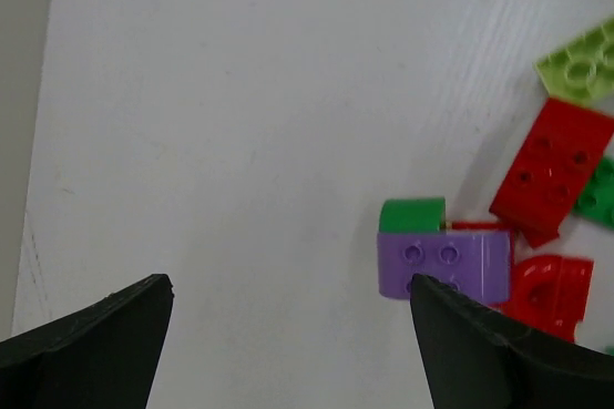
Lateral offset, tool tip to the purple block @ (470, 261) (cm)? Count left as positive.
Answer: -8.0
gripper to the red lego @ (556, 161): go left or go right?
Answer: right
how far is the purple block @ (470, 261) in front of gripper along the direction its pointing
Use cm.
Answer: 3.1
